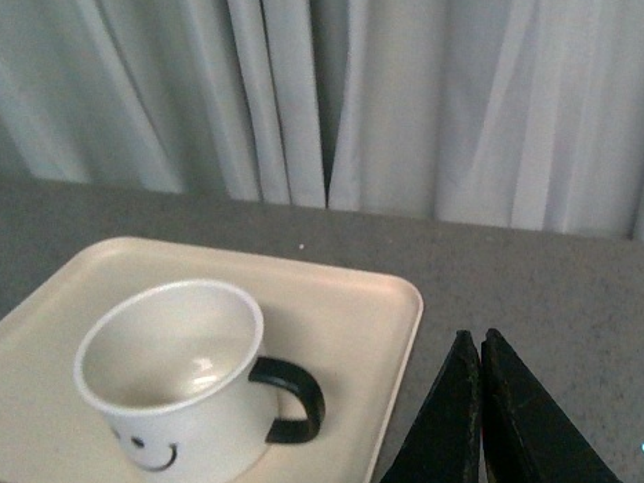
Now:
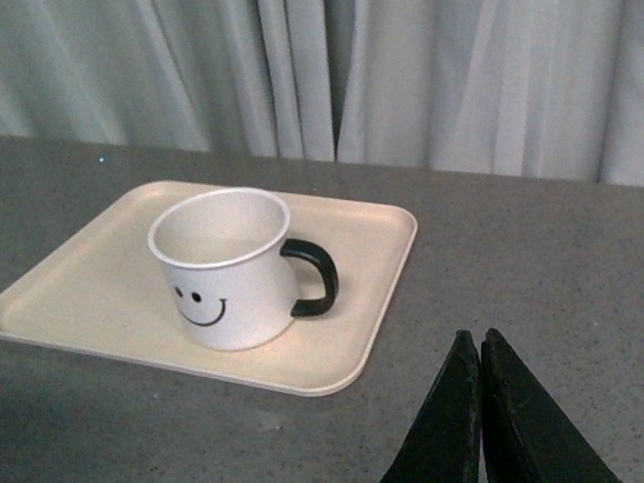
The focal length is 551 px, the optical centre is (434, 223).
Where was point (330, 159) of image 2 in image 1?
[320, 205]
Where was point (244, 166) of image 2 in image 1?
[220, 214]
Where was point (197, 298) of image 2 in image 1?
[140, 444]
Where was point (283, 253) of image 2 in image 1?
[252, 379]
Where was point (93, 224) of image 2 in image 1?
[33, 297]
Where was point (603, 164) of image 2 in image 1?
[638, 217]
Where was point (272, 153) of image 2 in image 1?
[253, 197]
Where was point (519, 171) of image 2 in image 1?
[540, 224]
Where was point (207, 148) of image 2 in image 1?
[178, 188]
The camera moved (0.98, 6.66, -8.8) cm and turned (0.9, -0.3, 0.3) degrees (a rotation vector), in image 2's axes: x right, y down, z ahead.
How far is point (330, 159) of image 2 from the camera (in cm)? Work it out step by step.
Match in image 1: (320, 205)
Lens distortion: small
Corrected for the turn = (320, 205) rotated by (-0.9, 0.3, -0.3) degrees = (323, 214)
Shift in y = 214 - 159 = 55 px
Pixels from centre = 214 - 223 = -9 px
Depth = (focal length * move down - pixels from centre * move ahead) / shift = (551 * 6.66 - (-9) * (-8.8)) / 55 = (3669.66 - 79.2) / 55 = 3590.46 / 55 = 65.3 cm
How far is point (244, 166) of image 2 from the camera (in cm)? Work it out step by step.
Match in image 1: (220, 214)
Lens distortion: small
Corrected for the turn = (220, 214) rotated by (-0.9, 0.3, -0.3) degrees = (223, 224)
Shift in y = 224 - 166 = 58 px
Pixels from centre = 224 - 223 = 1 px
Depth = (focal length * move down - pixels from centre * move ahead) / shift = (551 * 6.66 - 1 * (-8.8)) / 58 = (3669.66 - (-8.8)) / 58 = 3678.46 / 58 = 63.4 cm
